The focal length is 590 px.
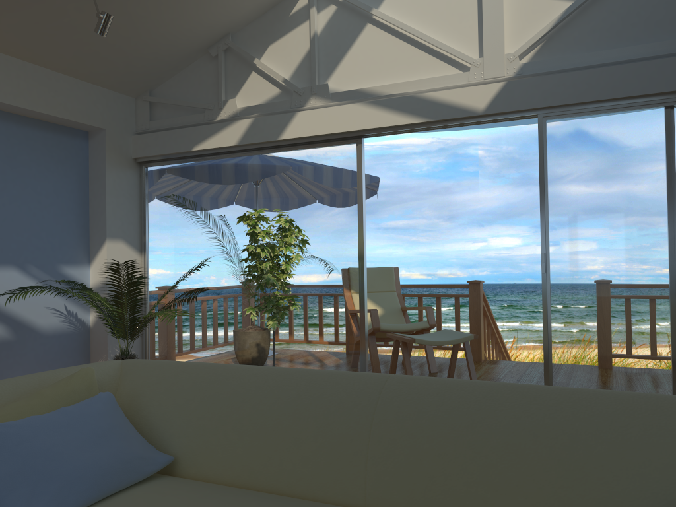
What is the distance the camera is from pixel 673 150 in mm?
3515

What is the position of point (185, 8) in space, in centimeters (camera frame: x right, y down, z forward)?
(-114, -184, 440)

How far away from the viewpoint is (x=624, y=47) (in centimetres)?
361

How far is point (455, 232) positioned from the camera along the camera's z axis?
10550mm

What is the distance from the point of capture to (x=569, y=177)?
12.3 feet

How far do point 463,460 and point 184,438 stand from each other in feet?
3.02

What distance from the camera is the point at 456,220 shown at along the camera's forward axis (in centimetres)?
1054

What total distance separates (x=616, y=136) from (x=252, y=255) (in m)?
2.54

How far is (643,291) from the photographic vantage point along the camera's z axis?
3.58 metres

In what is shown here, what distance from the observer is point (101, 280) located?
500cm

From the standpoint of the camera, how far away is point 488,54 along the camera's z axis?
3.96 metres

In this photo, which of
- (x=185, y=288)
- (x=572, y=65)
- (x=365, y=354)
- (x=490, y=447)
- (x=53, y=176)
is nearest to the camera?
(x=490, y=447)

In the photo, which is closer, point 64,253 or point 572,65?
point 572,65

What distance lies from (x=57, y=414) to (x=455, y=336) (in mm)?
3548

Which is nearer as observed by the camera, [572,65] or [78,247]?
[572,65]

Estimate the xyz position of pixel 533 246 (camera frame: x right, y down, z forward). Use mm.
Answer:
(3381, -120, 10146)

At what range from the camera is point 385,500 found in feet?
5.28

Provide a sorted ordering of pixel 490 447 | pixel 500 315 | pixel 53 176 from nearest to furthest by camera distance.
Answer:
pixel 490 447 < pixel 53 176 < pixel 500 315

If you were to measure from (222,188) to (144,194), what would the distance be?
858 millimetres

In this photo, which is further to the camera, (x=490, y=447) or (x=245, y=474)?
(x=245, y=474)

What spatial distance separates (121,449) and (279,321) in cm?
222

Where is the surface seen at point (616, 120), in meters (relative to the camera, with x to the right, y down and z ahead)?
(1.73, -0.83, 3.65)

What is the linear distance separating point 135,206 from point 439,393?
4.25 m
